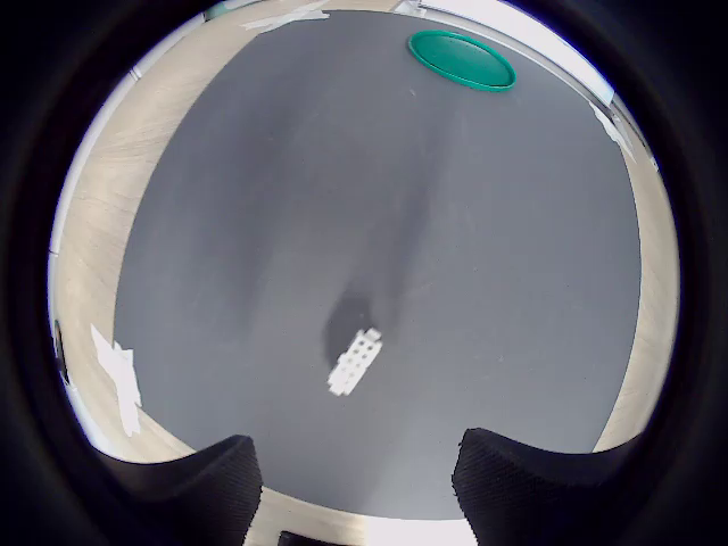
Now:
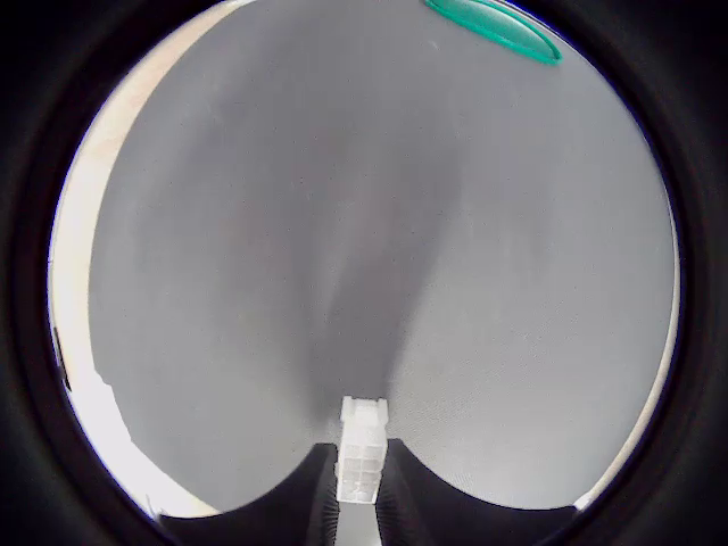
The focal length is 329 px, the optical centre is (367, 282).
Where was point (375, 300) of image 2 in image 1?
[373, 245]
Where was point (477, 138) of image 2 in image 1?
[433, 150]
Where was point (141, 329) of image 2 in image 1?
[188, 282]
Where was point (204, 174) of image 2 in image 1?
[256, 170]
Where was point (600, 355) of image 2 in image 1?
[544, 292]
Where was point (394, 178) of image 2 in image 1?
[382, 175]
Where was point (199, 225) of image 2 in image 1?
[254, 203]
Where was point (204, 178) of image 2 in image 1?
[257, 173]
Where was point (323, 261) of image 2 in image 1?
[341, 222]
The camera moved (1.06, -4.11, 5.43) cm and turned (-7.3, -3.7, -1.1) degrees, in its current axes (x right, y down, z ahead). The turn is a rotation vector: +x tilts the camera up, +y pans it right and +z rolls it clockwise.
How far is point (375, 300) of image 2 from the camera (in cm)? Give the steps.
Same point in image 1: (373, 245)
Lens distortion: small
With the camera's turn undone = (373, 245) rotated by (7.3, 3.7, 1.1) degrees = (396, 202)
Shift in y = 202 - 300 = -98 px
Pixels from centre = 202 - 282 = -80 px
Depth = (focal length · move down - pixels from centre · move ahead) / shift = (329 · (-4.11) - (-80) · 5.43) / (-98) = (-1352.19 - (-434.4)) / (-98) = -917.79 / (-98) = 9.4 cm
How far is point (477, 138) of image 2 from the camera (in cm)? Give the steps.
Same point in image 1: (433, 150)
Lens distortion: too large to triangulate
Depth by eye ≈ 8.7 cm
